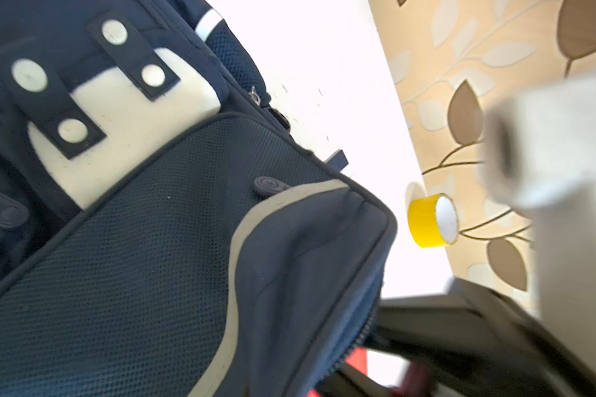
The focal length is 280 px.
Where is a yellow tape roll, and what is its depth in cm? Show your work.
Pixel: (433, 219)
Opposite edges: (409, 228), (457, 216)
Size in the image = sqrt((457 - 409)^2 + (228 - 216)^2) = 49 px
Real size: about 9.1 cm
Distance from the camera = focal length * real size / size in the image = 280 * 9.1 / 49 = 52.0 cm
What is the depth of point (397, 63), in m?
0.595
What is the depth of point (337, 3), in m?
0.480
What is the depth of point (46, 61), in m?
0.165
